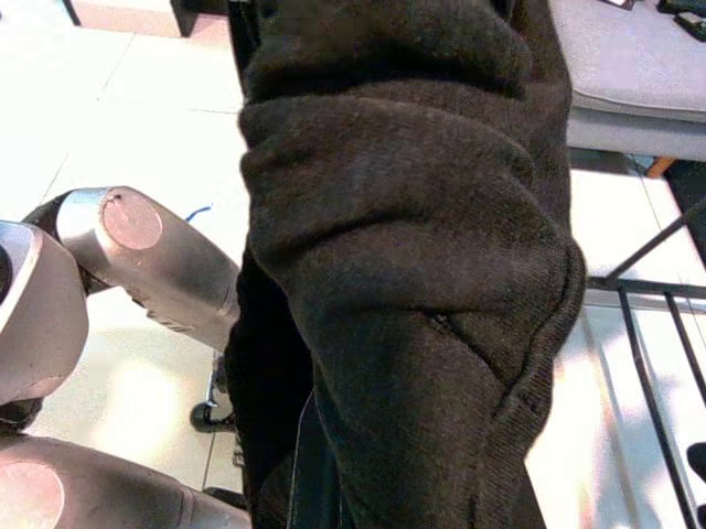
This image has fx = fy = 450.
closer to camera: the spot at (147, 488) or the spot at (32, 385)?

the spot at (32, 385)

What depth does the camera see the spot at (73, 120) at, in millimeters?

1118 millimetres

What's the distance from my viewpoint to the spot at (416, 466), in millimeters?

62 millimetres

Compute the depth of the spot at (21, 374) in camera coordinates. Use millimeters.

284 millimetres

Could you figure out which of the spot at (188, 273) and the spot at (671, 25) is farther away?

the spot at (671, 25)

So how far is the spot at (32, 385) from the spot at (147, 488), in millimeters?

141 millimetres

